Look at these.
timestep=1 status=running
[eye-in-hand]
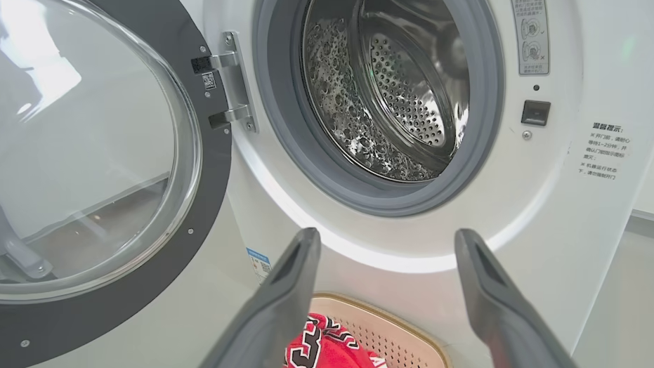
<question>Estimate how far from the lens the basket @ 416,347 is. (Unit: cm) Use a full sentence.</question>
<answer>The basket @ 416,347 has a depth from the camera of 44.7 cm.</answer>
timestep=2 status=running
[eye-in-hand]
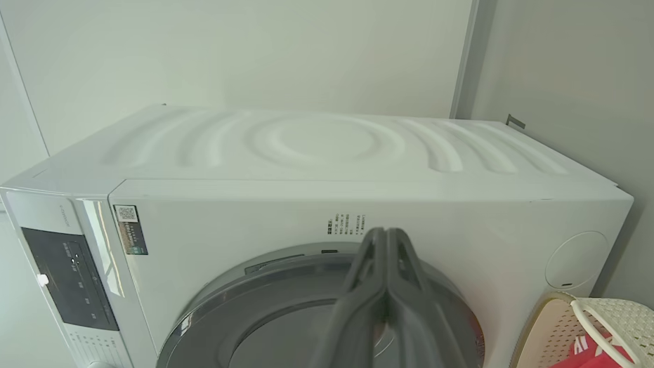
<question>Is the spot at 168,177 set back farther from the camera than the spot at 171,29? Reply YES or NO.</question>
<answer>NO</answer>
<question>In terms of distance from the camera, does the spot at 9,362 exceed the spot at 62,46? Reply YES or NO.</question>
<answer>YES</answer>
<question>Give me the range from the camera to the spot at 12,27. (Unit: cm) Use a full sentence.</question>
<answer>The depth of the spot at 12,27 is 77.3 cm.</answer>
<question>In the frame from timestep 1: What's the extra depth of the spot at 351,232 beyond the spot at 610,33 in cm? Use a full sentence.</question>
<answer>Seen from the camera, the spot at 351,232 lies further off than the spot at 610,33 by about 28.1 cm.</answer>
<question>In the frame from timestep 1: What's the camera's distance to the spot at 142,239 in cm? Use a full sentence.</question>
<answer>The photo places the spot at 142,239 at a depth of 42.8 cm.</answer>
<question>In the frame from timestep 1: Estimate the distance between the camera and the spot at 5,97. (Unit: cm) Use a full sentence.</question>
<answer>The spot at 5,97 sits 33.4 cm from the camera.</answer>
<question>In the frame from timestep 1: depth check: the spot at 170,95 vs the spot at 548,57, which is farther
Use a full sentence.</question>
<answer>Between the spot at 170,95 and the spot at 548,57, the object deeper in the scene is the spot at 170,95.</answer>
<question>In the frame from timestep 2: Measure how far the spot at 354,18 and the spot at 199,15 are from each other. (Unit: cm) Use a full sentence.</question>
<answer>The spot at 354,18 and the spot at 199,15 sit about 32.0 cm from each other.</answer>
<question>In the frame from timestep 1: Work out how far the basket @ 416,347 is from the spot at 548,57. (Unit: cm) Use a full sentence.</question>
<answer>The distance from the basket @ 416,347 to the spot at 548,57 is 38.0 cm.</answer>
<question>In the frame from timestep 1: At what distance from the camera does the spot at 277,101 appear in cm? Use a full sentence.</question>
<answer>The estimated depth of the spot at 277,101 from the camera is 47.4 cm.</answer>
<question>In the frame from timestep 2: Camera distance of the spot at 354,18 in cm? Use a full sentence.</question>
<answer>Seen from the camera, the spot at 354,18 lies at a depth of 77.5 cm.</answer>
